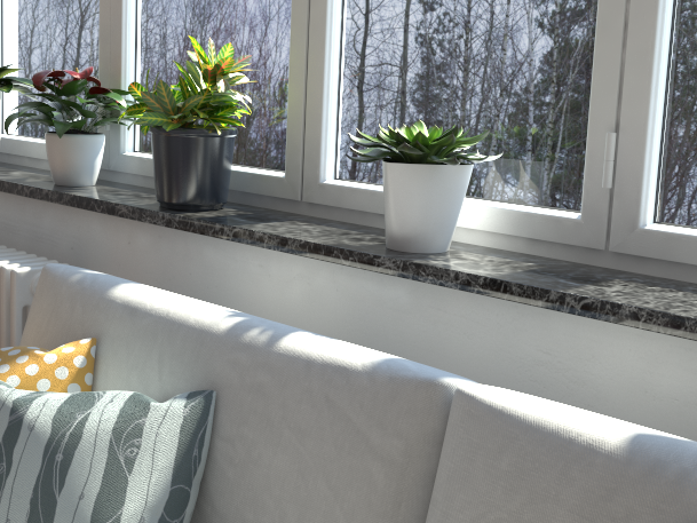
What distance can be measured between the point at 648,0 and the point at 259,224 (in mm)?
876

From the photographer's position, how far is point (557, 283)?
160 cm

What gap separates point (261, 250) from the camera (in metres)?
2.04

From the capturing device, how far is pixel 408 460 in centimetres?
137

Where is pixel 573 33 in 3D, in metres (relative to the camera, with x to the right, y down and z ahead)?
(0.40, -0.41, 1.80)

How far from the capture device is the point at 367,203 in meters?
2.13

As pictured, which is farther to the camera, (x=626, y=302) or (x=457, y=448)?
(x=626, y=302)

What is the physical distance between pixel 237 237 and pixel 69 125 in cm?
69

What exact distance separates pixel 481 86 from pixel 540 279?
1.61 ft

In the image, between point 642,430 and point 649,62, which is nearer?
point 642,430

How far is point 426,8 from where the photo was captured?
2020 mm

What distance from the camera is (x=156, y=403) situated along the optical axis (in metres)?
1.55

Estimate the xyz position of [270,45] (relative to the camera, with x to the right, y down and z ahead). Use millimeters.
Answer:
(-180, -502, 2340)

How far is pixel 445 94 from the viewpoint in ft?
6.58

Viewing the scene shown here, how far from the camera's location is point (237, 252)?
209 cm

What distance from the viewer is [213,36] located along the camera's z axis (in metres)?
2.48

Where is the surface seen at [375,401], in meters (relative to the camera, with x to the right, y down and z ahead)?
(0.04, 0.19, 1.41)

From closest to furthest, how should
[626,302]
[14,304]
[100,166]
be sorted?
[626,302], [14,304], [100,166]

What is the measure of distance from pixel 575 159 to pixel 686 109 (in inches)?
8.8

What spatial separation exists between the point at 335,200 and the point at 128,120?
2.42 ft

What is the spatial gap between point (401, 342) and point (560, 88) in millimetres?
542

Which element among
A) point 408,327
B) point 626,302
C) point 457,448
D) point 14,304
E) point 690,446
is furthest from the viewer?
point 14,304

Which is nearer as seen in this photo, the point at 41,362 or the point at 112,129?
the point at 41,362
